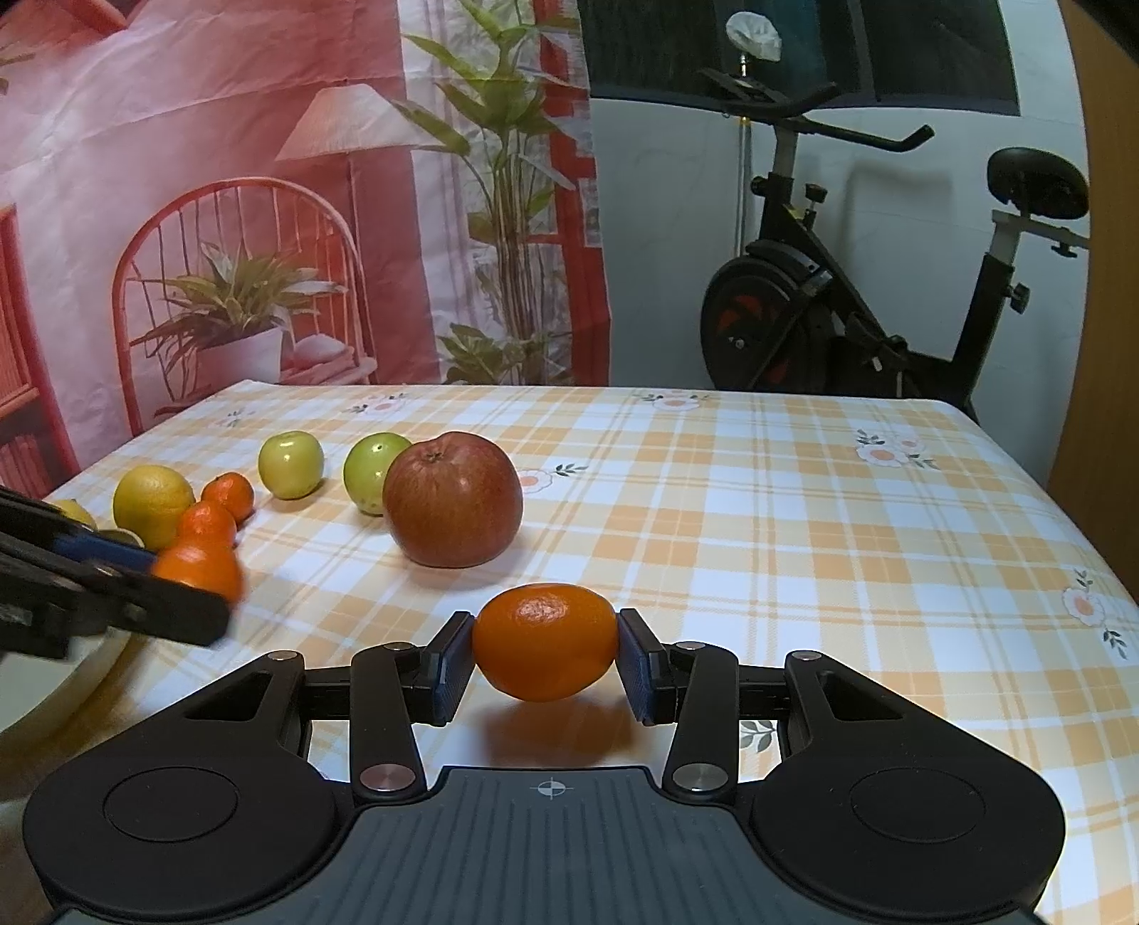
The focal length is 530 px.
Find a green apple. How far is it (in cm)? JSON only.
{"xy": [365, 467], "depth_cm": 28.2}
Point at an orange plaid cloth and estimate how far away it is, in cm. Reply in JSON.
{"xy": [875, 534], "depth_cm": 23.2}
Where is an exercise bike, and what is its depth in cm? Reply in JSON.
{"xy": [784, 322], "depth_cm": 110.4}
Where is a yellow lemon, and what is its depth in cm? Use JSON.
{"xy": [151, 496], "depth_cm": 26.6}
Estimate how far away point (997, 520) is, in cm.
22.3
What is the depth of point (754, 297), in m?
1.184
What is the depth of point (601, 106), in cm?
115.4
